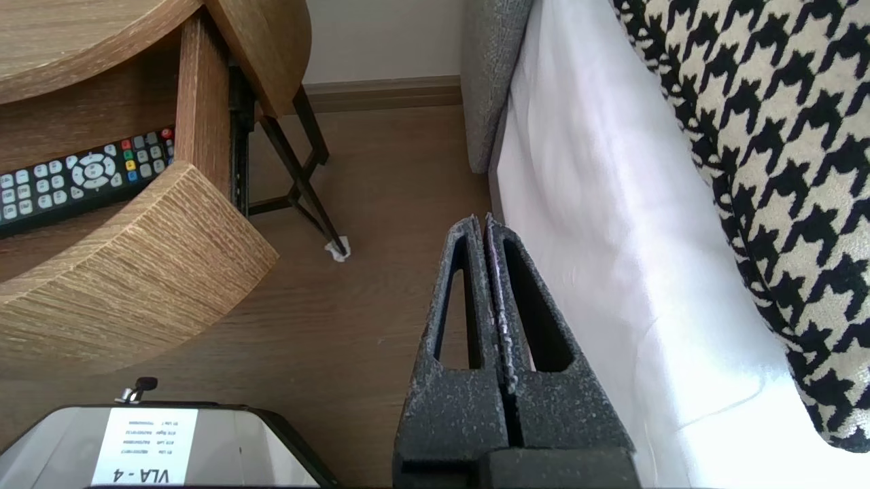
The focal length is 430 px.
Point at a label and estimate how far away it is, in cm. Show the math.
Position in the image: (149, 432)
Edge pixels: (101, 445), (191, 448)
Size in the image = √((191 - 101)² + (448 - 445)²) = 90 px
Real size ≈ 10.2 cm
Distance = focal length · real size / size in the image = 430 · 10.2 / 90 = 48.7 cm
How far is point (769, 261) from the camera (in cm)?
18.3
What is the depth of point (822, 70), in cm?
17.7
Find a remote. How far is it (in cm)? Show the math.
Position in the image: (92, 178)
Edge pixels: (78, 152), (94, 209)
Size in the image = √((94 - 78)² + (209 - 152)²) = 59 px
Real size ≈ 5.0 cm
Distance = focal length · real size / size in the image = 430 · 5.0 / 59 = 36.4 cm
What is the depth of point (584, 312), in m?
0.315
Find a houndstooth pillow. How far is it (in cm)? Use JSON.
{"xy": [759, 62], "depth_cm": 19.2}
